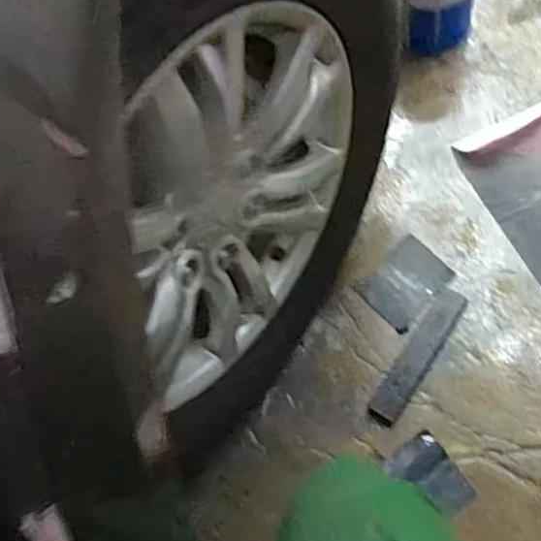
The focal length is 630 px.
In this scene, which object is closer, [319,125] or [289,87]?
[289,87]

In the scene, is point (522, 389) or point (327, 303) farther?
point (327, 303)

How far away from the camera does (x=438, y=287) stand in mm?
1014

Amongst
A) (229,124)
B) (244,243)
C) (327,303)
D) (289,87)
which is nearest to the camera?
(229,124)

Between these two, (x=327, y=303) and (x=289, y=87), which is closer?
(x=289, y=87)

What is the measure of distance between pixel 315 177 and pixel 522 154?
552 mm

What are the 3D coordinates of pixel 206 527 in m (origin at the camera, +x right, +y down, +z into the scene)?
(-0.090, 0.371, 0.931)

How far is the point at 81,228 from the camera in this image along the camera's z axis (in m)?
0.384

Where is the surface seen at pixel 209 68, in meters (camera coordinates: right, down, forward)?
(-0.053, -0.181, 0.561)

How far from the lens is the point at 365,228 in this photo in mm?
1100

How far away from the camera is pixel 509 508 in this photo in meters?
0.876

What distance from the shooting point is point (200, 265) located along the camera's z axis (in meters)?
0.737

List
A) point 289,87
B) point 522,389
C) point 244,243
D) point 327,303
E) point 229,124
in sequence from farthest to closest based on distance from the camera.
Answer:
point 327,303, point 522,389, point 244,243, point 289,87, point 229,124

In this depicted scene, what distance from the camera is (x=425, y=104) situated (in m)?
1.176

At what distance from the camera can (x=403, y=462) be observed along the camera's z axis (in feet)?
3.030

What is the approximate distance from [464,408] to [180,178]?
58.7cm

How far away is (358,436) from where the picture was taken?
958 mm

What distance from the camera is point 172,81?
1.730 ft

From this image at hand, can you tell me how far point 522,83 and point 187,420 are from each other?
33.49 inches

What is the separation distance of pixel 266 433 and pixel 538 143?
0.752 m

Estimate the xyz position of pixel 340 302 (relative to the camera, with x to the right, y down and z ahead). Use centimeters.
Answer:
(12.0, 5.1, 105.0)

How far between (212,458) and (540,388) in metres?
0.506

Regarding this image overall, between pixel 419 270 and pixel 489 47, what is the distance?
1.657 feet
